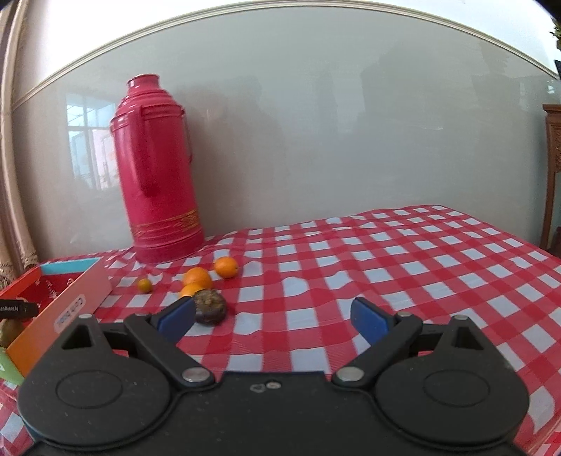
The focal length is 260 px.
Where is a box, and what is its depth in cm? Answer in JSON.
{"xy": [67, 290], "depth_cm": 24.3}
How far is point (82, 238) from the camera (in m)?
0.587
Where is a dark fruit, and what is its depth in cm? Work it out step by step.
Pixel: (211, 304)
Opposite edges: (208, 289), (212, 324)
Apparent span = sqrt((212 - 208)**2 + (324 - 289)**2) = 35 px
Physical span ~ 3.7 cm
Distance from the camera = focal length * physical span / apparent span = 260 * 3.7 / 35 = 27.5 cm
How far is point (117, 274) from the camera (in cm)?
41.4
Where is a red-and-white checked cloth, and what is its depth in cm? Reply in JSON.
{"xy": [435, 262], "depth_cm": 31.7}
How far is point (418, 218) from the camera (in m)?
0.499
